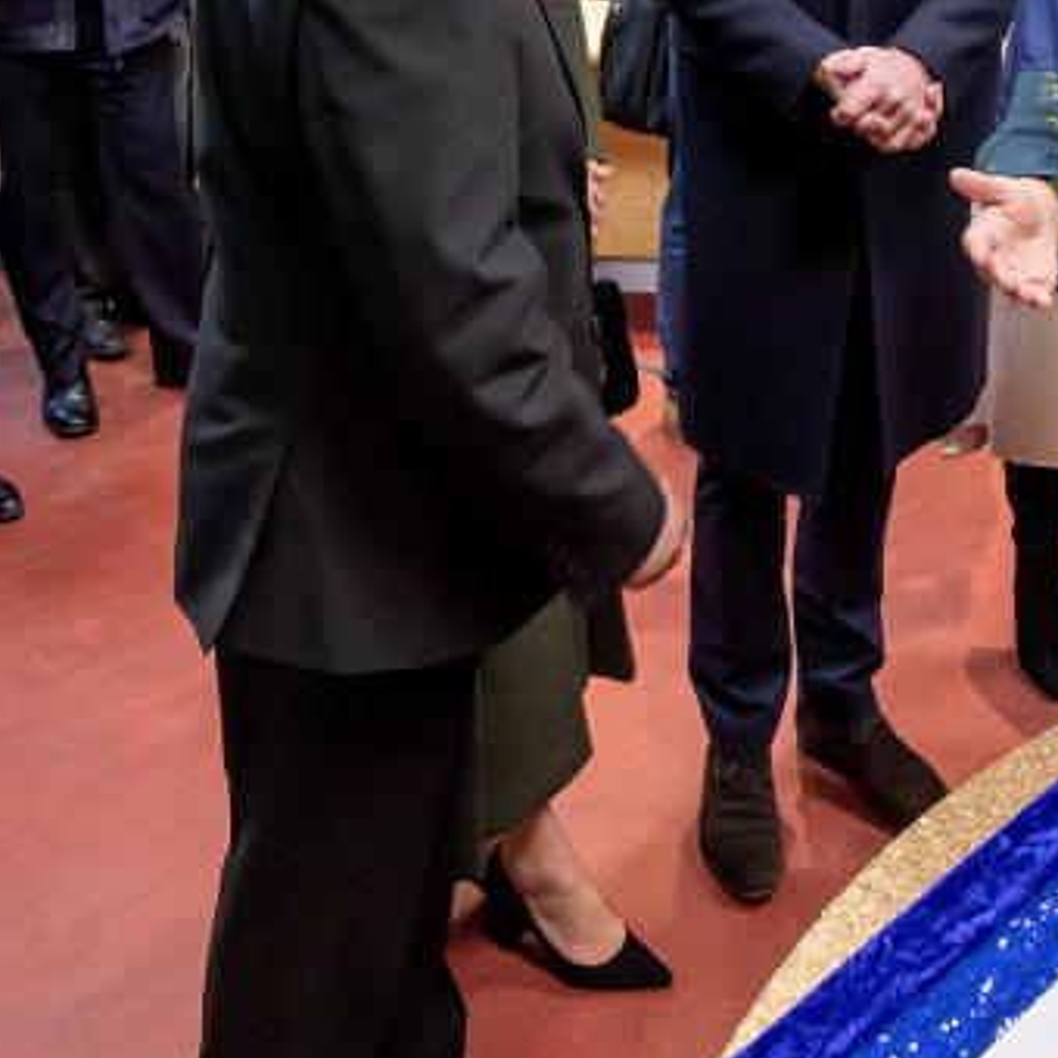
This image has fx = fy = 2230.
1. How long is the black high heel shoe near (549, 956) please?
About 0.25 metres.
